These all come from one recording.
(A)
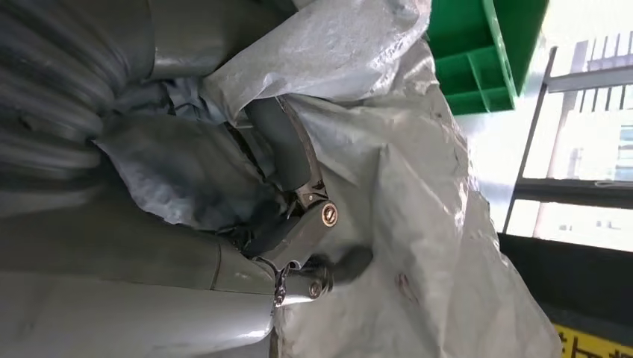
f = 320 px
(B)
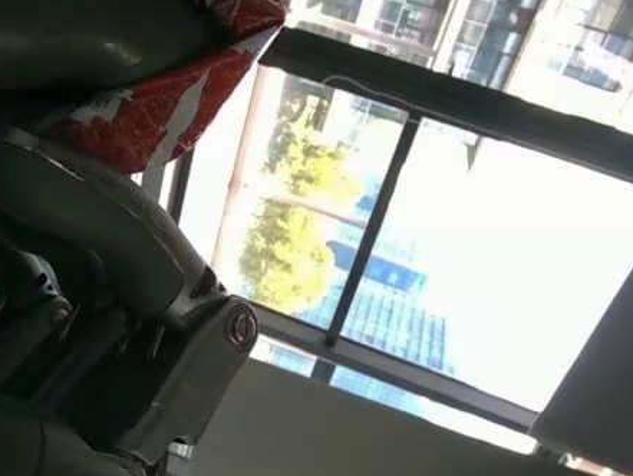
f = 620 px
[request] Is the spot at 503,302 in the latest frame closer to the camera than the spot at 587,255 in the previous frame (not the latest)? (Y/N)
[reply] N
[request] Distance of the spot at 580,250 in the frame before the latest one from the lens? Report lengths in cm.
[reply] 18.6 centimetres
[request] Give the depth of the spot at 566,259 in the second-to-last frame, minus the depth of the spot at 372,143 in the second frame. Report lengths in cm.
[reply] -169.7 centimetres
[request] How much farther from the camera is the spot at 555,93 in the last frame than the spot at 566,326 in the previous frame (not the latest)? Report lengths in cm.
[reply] 151.6 centimetres
